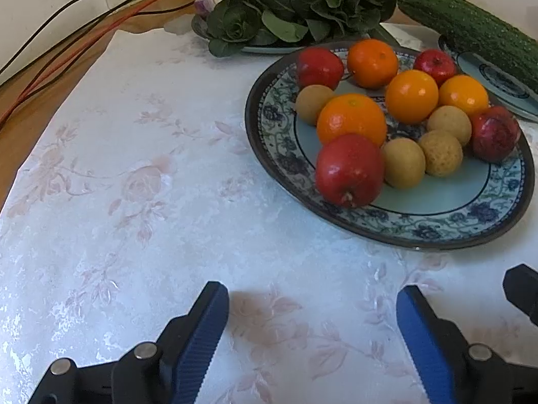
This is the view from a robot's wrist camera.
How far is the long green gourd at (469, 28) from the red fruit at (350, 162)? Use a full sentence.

The segment joining the long green gourd at (469, 28) and the red fruit at (350, 162) has a length of 209 millimeters.

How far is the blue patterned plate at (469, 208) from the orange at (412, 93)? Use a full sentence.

The segment joining the blue patterned plate at (469, 208) and the orange at (412, 93) has a length of 71 millimeters.

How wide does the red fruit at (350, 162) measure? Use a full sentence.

The red fruit at (350, 162) measures 29 millimeters across.

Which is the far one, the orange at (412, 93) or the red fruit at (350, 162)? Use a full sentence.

Out of the orange at (412, 93) and the red fruit at (350, 162), the one further from the camera is the orange.

